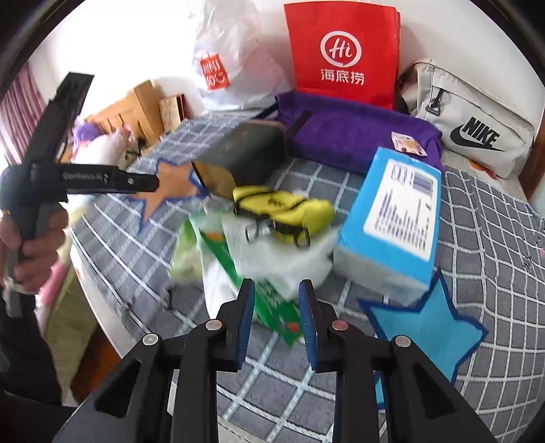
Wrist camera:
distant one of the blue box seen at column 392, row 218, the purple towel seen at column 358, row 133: purple towel
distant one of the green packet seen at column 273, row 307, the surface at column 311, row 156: surface at column 311, row 156
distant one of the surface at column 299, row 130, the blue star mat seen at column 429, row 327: surface at column 299, row 130
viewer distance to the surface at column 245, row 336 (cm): 7.7
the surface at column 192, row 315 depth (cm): 19.5
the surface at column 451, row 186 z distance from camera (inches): 9.7
